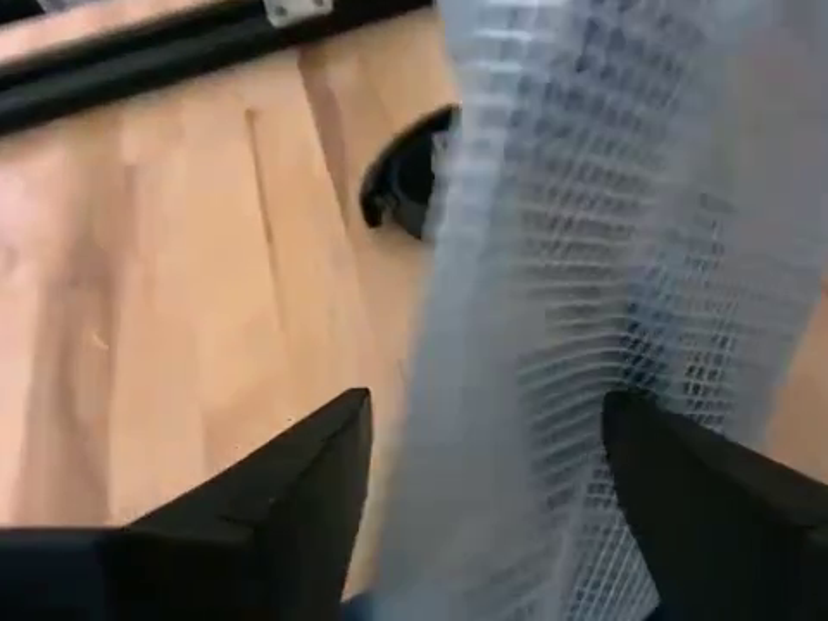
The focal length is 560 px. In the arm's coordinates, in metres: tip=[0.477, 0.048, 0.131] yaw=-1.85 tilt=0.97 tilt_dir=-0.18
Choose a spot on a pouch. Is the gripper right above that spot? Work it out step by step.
Pouch: pixel (642, 226)
Spot straight below the gripper: (491, 413)
Error right in the image ≈ 0.029 m
Error up in the image ≈ 0.022 m
Image right, in the arm's axes = (cos(yaw), sin(yaw)) = (cos(-1.85), sin(-1.85)) = (-0.276, -0.961)
Image up, in the arm's axes = (-sin(yaw), cos(yaw)) = (0.961, -0.276)
Move = error right × image right + error up × image up = 0.029 × (-0.276, -0.961) + 0.022 × (0.961, -0.276) = (0.013, -0.034) m
New position = tip + move = (0.477, 0.048) + (0.013, -0.034) = (0.490, 0.014) m
Distance to move = √(0.013² + (-0.034)²) = 0.036 m
Lined up (within 0.02 m)? 0.036 ≥ 0.02, so no
